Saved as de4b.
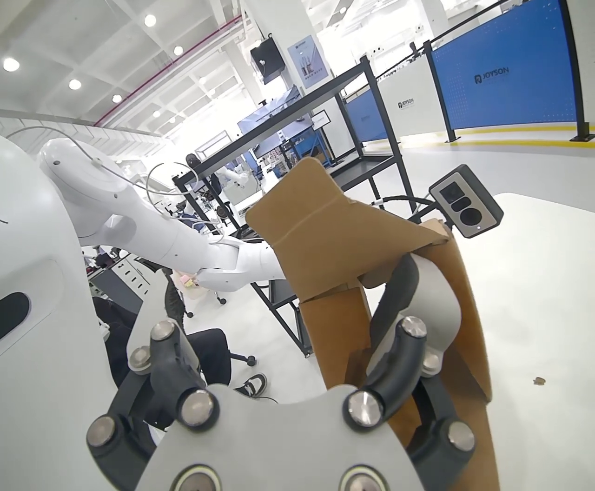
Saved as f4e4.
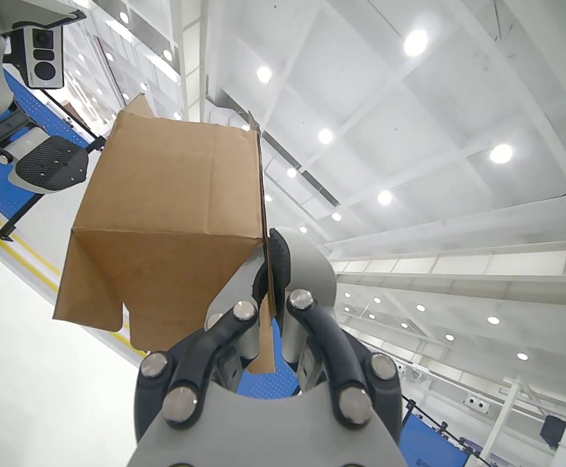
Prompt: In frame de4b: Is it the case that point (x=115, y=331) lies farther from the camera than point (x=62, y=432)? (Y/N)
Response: Y

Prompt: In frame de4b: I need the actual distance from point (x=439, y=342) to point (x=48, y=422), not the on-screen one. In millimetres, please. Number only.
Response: 259

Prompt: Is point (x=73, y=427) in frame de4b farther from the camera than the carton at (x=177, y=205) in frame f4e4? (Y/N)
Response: Y

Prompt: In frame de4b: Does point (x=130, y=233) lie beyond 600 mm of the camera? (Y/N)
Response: N

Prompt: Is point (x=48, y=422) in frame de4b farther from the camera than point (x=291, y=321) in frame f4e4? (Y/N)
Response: Y

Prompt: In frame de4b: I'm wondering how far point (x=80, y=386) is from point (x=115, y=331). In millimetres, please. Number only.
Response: 777

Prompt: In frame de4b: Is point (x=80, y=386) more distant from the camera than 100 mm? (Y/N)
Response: Y

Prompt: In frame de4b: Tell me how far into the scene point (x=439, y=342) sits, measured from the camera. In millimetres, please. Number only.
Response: 77

